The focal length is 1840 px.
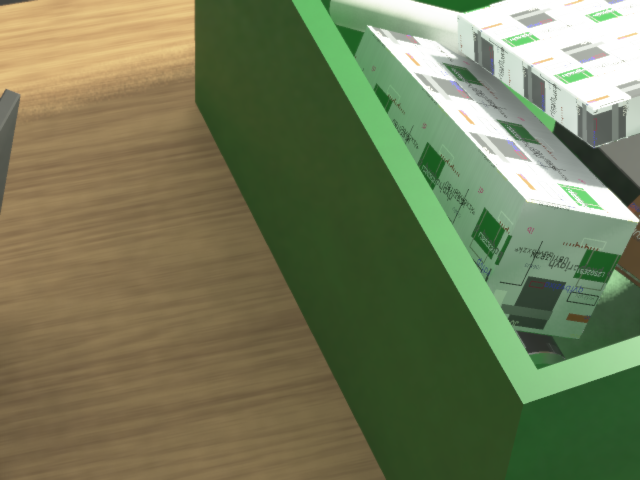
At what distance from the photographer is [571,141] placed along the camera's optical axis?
1154 mm

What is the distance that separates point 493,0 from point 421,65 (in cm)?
22.6

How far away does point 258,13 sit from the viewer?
0.984m

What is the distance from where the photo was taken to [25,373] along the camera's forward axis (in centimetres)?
103.8

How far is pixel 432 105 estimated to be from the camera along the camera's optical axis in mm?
942

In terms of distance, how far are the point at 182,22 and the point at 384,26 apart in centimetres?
20.3

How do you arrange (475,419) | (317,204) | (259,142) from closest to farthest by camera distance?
1. (475,419)
2. (317,204)
3. (259,142)

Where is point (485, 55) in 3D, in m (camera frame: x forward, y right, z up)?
(0.980, 0.088, 0.099)

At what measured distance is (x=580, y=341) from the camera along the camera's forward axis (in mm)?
1067

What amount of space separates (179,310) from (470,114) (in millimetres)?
231

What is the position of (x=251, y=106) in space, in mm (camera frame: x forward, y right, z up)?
(1049, -39, 76)

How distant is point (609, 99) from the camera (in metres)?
0.898

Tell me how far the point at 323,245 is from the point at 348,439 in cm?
11.3

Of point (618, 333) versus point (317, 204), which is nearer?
point (317, 204)

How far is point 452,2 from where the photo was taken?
3.866 ft

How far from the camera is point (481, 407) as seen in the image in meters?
0.828

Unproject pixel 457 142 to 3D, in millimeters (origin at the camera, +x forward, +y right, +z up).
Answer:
(917, 69, 49)

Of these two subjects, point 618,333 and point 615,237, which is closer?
point 615,237

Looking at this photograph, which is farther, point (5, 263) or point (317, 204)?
point (5, 263)

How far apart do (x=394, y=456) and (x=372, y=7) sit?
0.266 meters

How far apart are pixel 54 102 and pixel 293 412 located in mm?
276

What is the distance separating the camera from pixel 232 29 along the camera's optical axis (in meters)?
1.041

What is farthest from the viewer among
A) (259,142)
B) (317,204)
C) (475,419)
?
(259,142)
